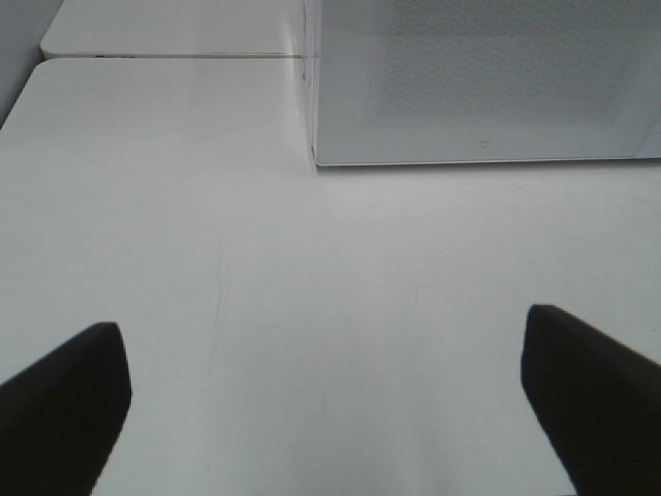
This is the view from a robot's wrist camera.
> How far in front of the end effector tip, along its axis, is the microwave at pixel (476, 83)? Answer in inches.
15.0
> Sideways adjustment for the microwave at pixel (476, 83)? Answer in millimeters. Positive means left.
-141
